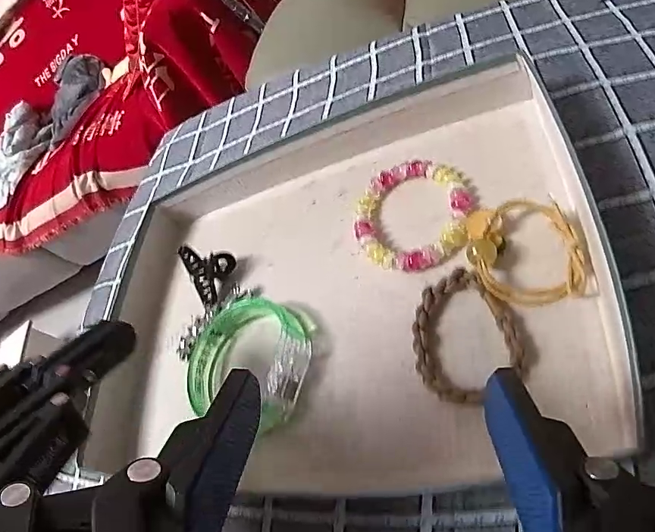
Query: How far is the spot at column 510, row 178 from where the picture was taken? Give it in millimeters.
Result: 224
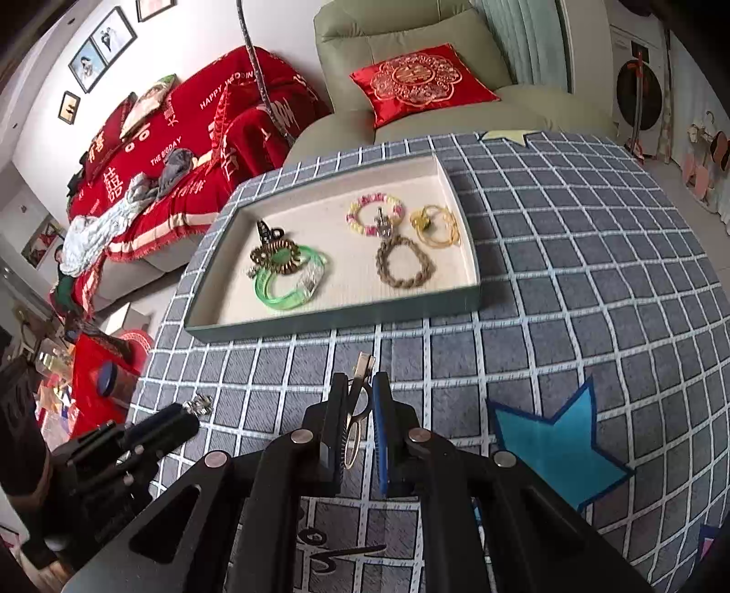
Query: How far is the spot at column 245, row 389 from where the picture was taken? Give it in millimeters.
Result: 240
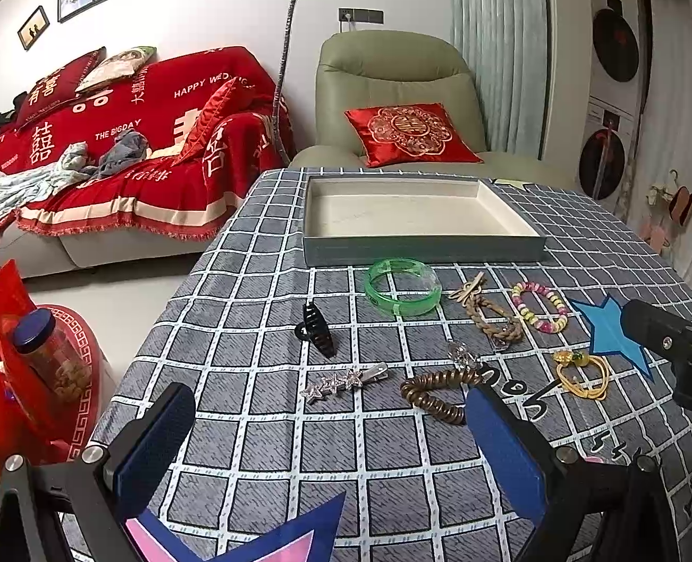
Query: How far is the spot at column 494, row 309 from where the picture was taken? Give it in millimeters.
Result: 287
